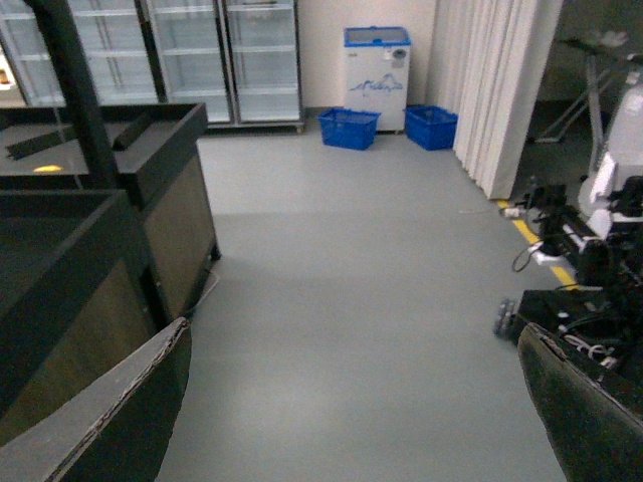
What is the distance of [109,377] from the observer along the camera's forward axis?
0.076 meters

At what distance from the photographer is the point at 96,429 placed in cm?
6.4

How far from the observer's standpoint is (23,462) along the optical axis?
58mm

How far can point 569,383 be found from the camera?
8.1 centimetres

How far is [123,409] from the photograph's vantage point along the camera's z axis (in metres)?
0.070

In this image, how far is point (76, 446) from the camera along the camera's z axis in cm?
6.1

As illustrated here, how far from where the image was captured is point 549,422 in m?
0.088

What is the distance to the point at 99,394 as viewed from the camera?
7.1 centimetres
